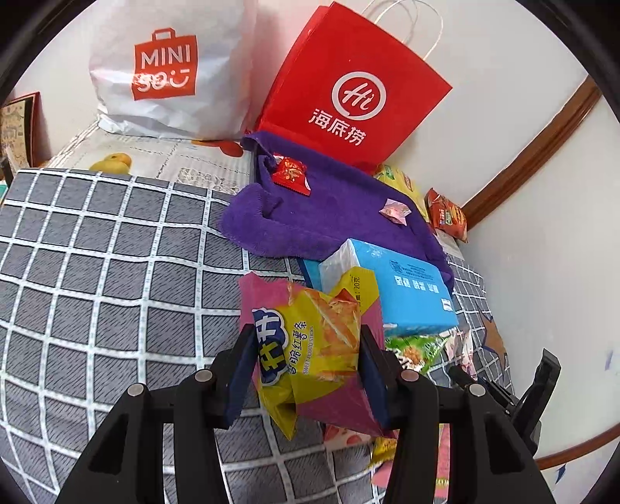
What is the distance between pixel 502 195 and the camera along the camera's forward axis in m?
0.538

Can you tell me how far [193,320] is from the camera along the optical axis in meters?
0.161

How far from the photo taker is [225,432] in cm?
12.6

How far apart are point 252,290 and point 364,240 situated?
229 mm

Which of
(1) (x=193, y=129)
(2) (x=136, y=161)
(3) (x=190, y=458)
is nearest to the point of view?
(3) (x=190, y=458)

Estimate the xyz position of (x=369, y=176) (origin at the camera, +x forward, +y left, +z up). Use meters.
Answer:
(0.406, -0.116, 0.170)

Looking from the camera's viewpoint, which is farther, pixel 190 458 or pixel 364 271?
pixel 364 271

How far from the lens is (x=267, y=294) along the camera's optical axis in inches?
4.73

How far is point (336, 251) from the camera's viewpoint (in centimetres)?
23.5

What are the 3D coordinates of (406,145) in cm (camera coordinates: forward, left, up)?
(46.8, -23.4, 29.1)

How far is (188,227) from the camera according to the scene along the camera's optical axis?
19.6 centimetres

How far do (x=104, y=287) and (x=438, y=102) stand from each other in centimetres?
48.4

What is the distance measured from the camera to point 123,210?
16.7 centimetres

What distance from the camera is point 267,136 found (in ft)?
1.024

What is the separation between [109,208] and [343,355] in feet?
0.744

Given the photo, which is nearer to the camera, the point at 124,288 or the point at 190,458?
the point at 190,458

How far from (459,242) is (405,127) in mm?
547
